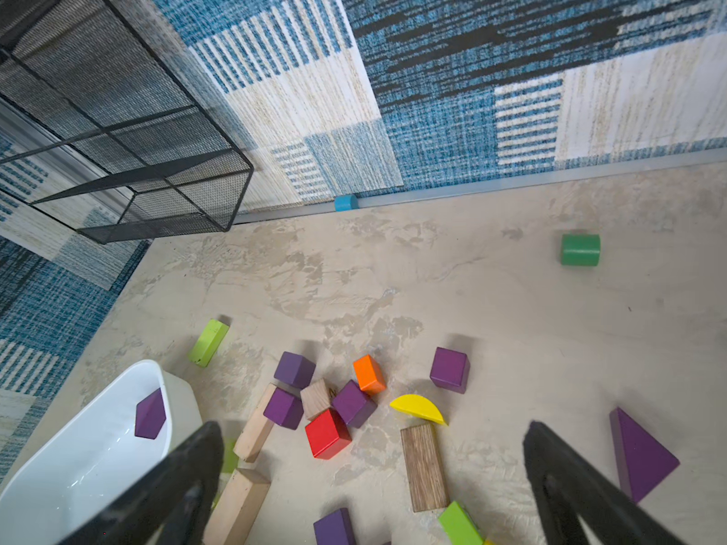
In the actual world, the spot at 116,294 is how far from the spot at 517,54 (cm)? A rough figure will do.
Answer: 87
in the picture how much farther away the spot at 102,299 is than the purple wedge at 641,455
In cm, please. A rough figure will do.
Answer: 49
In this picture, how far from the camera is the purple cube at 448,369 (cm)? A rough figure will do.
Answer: 28
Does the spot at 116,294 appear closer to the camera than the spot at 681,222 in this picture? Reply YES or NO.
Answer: NO
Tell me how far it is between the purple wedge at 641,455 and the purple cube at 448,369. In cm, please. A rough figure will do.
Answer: 14
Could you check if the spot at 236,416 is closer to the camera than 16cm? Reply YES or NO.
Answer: NO
